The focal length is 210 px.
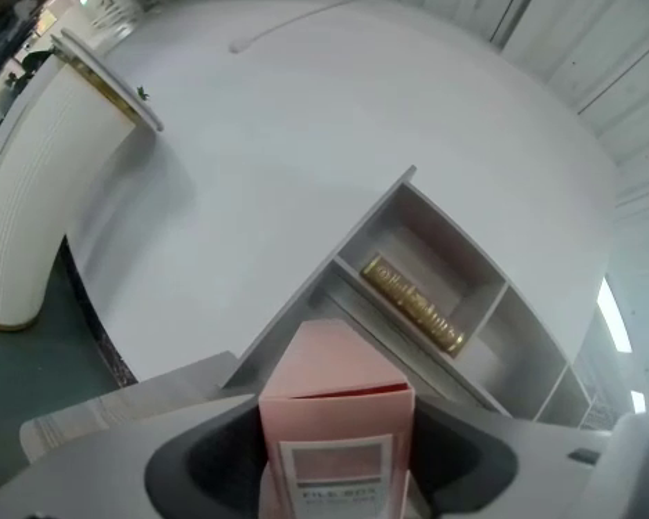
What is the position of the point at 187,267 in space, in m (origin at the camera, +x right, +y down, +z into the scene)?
(-0.393, 0.013, 0.547)

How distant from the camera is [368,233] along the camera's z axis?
1.709 ft

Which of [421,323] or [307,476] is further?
[421,323]

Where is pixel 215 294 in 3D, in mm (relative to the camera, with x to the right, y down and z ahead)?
(-295, 86, 523)

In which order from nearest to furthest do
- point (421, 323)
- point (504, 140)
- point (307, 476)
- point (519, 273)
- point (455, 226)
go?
point (307, 476) < point (421, 323) < point (455, 226) < point (519, 273) < point (504, 140)

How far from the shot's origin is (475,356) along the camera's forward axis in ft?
1.41

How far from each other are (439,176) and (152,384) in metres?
0.81

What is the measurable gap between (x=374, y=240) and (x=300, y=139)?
392 millimetres

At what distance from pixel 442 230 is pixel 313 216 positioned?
0.32 metres

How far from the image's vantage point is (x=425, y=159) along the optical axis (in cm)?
57.9

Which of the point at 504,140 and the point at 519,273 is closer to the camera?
the point at 519,273

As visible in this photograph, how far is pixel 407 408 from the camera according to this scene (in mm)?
59

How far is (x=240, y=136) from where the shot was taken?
642mm

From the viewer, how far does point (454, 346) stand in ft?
0.99

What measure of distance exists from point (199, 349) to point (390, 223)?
0.61 meters

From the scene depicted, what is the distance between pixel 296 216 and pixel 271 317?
270mm

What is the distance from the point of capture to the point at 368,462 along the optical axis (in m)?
0.05

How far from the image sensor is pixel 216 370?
369 millimetres

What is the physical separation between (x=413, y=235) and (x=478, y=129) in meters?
0.54

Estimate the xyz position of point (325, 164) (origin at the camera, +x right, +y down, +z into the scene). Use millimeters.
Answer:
(3, -276, 591)

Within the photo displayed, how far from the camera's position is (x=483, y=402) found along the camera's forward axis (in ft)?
1.09

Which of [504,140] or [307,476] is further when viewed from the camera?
[504,140]

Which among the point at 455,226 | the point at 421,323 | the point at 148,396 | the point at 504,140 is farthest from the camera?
the point at 504,140
